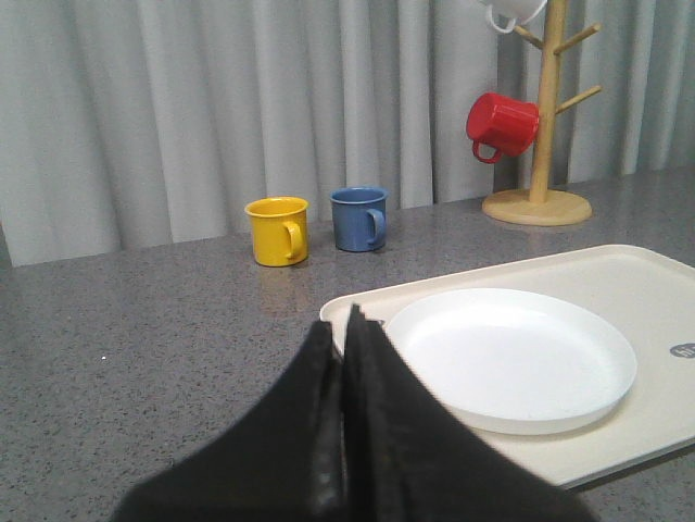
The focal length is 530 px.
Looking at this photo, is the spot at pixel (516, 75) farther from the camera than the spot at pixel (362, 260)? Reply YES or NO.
YES
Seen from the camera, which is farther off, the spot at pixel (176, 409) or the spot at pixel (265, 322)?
the spot at pixel (265, 322)
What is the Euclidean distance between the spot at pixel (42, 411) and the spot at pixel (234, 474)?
about 41.8 cm
